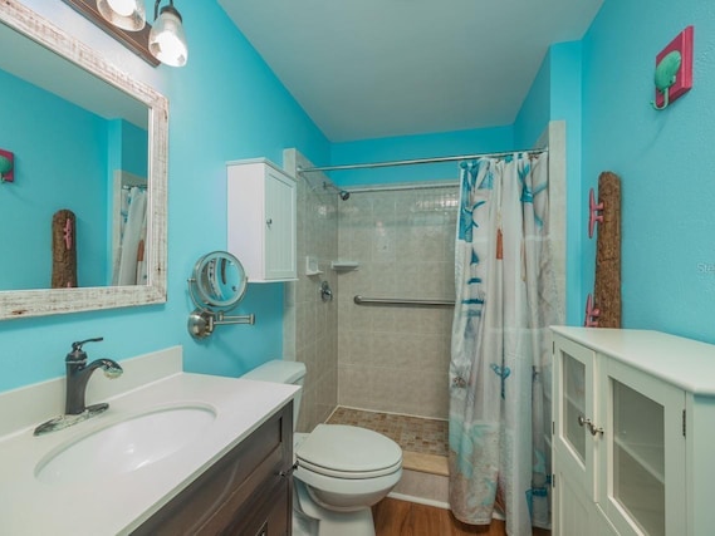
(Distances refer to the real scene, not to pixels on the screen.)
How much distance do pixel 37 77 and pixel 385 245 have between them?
7.11 ft

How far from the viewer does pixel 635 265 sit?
3.54 ft

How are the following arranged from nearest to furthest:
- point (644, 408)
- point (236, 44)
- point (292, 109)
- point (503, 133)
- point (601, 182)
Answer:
point (644, 408), point (601, 182), point (236, 44), point (292, 109), point (503, 133)

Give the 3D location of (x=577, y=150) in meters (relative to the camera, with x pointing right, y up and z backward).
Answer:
(1.09, 0.59, -1.48)

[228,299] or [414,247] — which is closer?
[228,299]

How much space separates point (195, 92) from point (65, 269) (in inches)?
32.6

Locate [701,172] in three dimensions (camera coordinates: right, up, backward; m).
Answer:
(0.91, 0.25, -0.79)

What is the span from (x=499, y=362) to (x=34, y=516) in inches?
63.8

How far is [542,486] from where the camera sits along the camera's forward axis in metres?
1.45

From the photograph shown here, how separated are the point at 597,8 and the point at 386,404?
2784 mm

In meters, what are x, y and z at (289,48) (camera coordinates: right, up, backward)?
(-0.36, 1.17, -1.57)

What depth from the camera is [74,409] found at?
752 mm

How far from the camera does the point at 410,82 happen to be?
1.85 metres

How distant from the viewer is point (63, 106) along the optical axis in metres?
0.78

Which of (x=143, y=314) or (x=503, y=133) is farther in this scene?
(x=503, y=133)

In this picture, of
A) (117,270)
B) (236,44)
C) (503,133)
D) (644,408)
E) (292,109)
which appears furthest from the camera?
(503,133)

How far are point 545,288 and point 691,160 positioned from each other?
784mm

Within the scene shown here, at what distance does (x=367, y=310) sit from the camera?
2658mm

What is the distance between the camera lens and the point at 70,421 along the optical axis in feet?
2.39

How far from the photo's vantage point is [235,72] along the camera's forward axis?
1.43 meters

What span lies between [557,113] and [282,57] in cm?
148

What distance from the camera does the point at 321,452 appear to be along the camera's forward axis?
131 centimetres

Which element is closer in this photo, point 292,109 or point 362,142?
point 292,109
